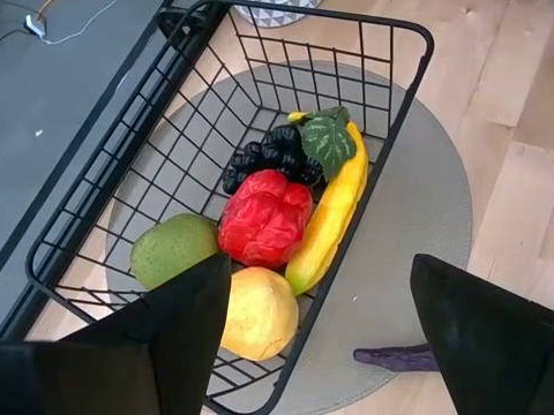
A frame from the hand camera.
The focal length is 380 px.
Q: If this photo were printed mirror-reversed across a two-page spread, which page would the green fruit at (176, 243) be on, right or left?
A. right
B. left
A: A
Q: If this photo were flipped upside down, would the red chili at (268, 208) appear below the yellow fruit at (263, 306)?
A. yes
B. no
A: A
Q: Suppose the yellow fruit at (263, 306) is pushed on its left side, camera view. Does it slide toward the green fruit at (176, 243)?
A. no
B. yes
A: A
